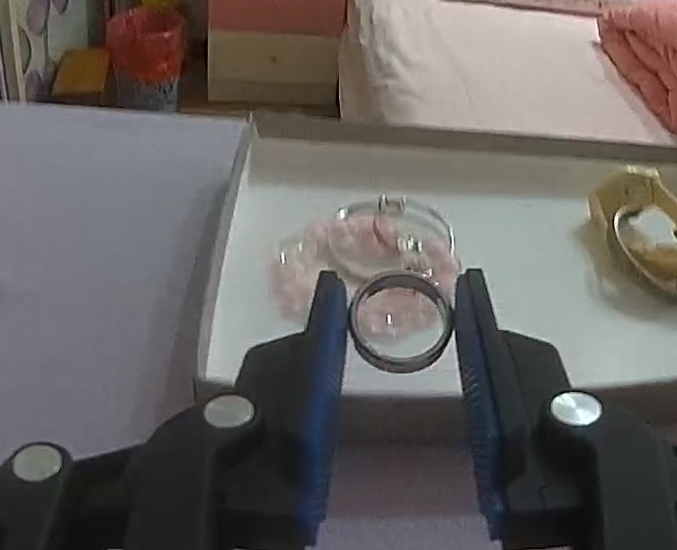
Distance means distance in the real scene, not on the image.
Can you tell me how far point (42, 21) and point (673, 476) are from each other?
184.6 cm

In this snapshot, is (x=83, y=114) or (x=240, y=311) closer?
(x=240, y=311)

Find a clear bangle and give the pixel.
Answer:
(400, 213)

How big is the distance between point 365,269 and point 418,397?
107 mm

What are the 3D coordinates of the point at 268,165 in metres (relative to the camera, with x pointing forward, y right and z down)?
(0.384, -0.043, -0.066)

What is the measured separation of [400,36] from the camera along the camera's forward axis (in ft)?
4.695

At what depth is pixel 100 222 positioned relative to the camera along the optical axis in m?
0.342

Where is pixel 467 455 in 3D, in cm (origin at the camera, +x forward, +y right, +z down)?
(24.8, 5.0, 7.5)

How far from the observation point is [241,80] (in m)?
1.978

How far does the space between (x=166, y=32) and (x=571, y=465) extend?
1.934 meters

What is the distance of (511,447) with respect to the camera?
0.078 meters

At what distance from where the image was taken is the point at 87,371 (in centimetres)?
26.4

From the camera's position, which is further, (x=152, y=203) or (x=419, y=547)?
(x=152, y=203)

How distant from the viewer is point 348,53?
1709mm

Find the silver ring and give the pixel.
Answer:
[402, 336]

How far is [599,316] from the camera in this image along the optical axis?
31.0 cm

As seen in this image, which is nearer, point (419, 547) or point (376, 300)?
point (376, 300)

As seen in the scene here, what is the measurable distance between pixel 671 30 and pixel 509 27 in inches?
19.58

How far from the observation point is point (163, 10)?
1.912 metres

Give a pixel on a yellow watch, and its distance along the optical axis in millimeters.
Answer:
[648,243], 321 millimeters
